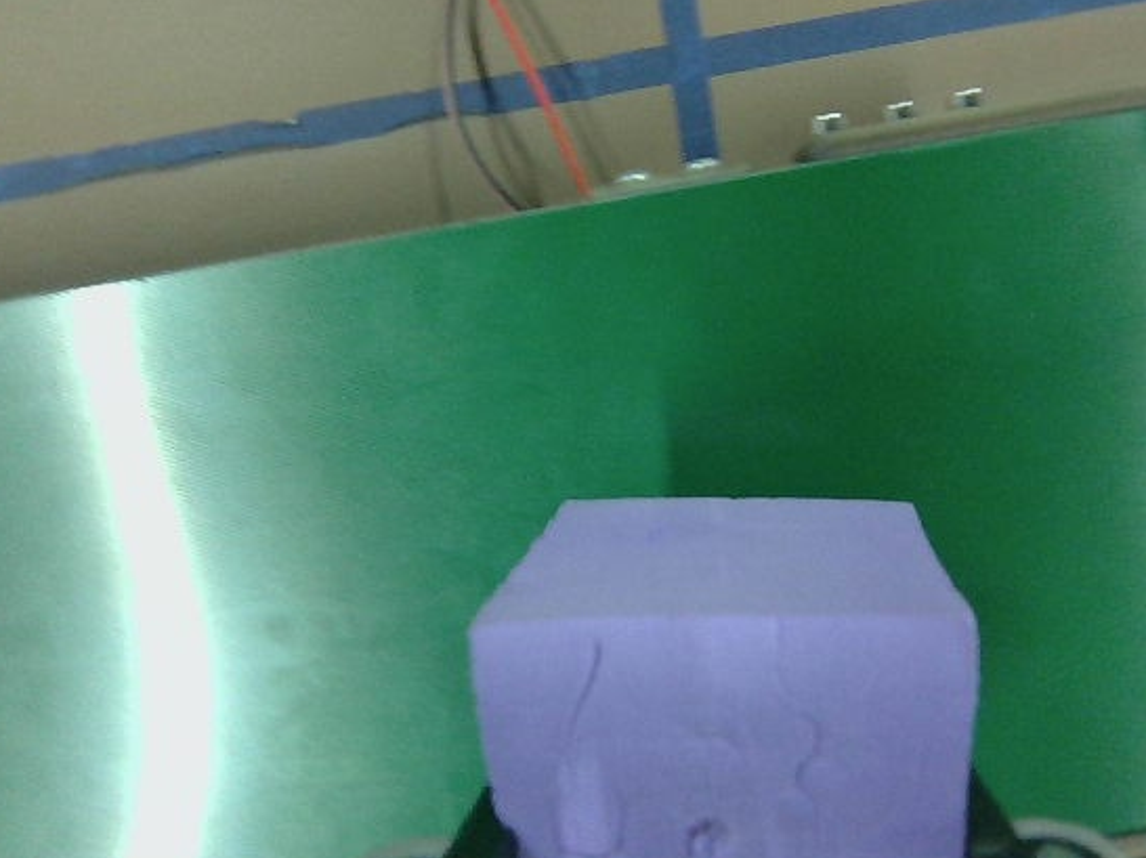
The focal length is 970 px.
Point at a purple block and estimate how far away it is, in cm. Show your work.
Pixel: (725, 687)
Edge pixels: (479, 711), (972, 711)
Size in the image = 972 - 479 = 493 px
True size ≈ 6.2 cm
Depth = focal length * true size / size in the image = 970 * 6.2 / 493 = 12.2 cm
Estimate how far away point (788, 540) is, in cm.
14.4
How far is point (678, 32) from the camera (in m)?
0.255
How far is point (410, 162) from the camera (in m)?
0.261
